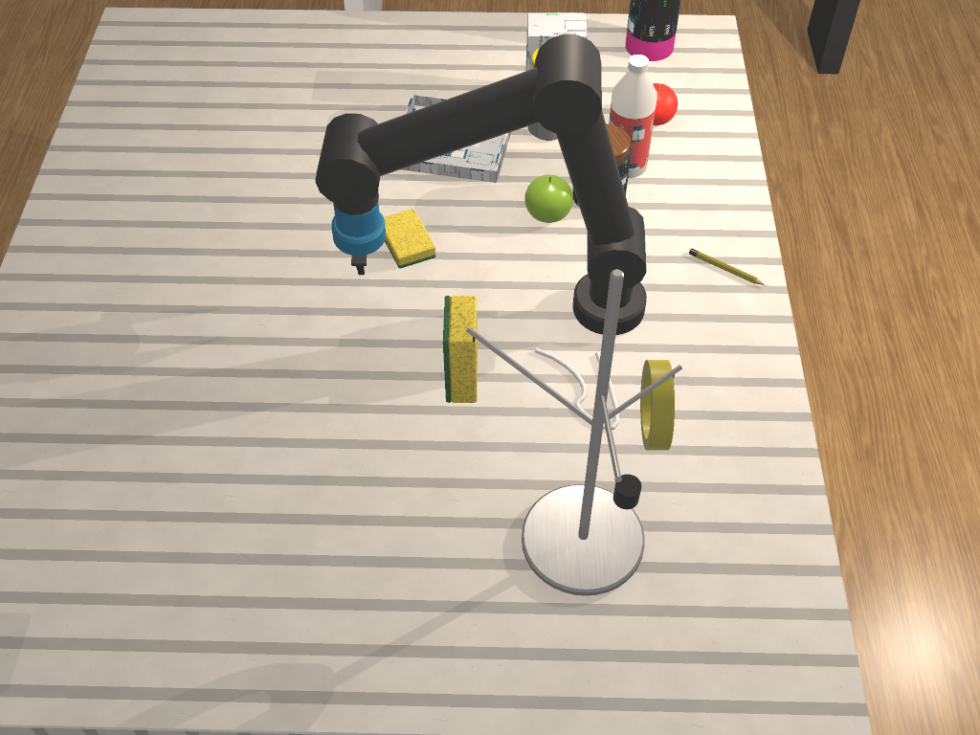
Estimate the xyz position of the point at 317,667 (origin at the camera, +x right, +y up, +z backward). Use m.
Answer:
(-0.201, -0.349, -1.297)

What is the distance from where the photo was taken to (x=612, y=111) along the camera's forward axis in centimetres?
173.7

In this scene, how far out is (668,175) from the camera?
5.962 ft

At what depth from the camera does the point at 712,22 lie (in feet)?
6.81

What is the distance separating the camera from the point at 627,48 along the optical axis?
201.9cm

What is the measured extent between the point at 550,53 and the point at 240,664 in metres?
0.80

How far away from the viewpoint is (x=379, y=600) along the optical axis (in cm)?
135.0

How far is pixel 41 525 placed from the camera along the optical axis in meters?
1.41

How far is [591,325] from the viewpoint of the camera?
1.60m

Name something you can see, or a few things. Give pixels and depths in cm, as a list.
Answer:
- cap (627, 492): 101.8 cm
- pencil (725, 267): 167.9 cm

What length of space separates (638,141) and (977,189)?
1408 millimetres

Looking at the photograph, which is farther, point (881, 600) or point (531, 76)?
point (881, 600)

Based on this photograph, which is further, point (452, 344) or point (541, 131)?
point (541, 131)

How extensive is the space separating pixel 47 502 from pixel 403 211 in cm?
67.1

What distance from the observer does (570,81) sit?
4.164 ft

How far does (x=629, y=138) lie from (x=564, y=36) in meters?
0.40

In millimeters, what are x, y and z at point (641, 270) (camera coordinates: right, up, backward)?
(205, 131, -1506)

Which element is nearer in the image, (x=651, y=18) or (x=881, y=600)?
(x=651, y=18)
